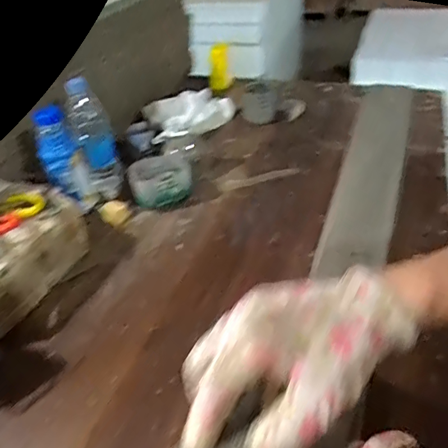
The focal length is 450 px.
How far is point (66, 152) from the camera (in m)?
0.75
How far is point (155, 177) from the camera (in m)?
0.82
